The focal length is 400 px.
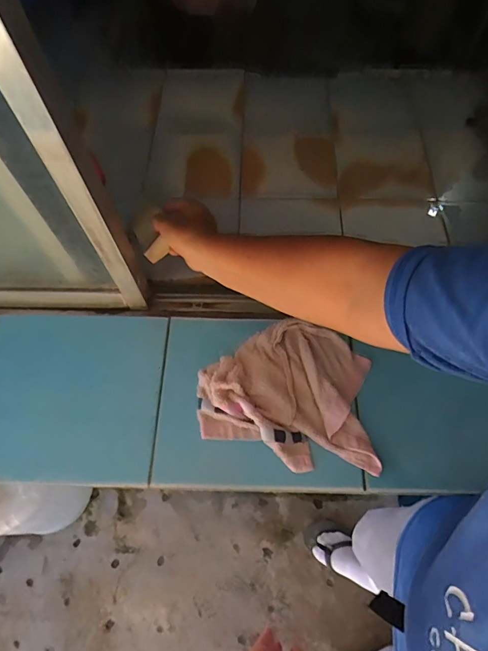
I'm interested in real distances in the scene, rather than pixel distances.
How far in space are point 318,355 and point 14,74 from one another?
50.3 cm

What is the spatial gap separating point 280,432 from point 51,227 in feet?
1.392

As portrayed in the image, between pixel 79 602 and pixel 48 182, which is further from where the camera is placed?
pixel 79 602

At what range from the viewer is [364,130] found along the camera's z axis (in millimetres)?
1043

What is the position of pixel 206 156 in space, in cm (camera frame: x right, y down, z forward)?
(-7.9, -35.6, 83.8)

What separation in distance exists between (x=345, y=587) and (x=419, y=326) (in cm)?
126.3

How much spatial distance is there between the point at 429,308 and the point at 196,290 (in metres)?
0.479

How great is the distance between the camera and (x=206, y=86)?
38.77 inches

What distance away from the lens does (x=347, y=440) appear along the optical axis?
575 millimetres

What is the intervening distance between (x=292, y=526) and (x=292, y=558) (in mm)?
94

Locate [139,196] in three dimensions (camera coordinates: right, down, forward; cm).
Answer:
(-21.2, -26.2, 80.9)

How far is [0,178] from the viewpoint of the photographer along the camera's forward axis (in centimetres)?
46.8

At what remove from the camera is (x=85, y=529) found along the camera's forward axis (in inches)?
54.24

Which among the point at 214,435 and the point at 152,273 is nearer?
the point at 214,435

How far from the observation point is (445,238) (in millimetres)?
794

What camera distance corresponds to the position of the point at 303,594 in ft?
4.202

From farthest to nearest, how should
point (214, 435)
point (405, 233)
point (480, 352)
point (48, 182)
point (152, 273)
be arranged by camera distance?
point (405, 233) > point (152, 273) > point (214, 435) > point (48, 182) > point (480, 352)

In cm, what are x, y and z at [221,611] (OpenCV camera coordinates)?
(-7.1, 89.9, 127.3)

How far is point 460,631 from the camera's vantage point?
0.989ft

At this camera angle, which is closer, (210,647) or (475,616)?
(475,616)

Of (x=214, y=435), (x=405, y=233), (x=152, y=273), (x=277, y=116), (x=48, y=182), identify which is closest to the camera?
(x=48, y=182)

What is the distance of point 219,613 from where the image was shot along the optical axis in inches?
50.04

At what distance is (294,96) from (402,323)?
2.647ft
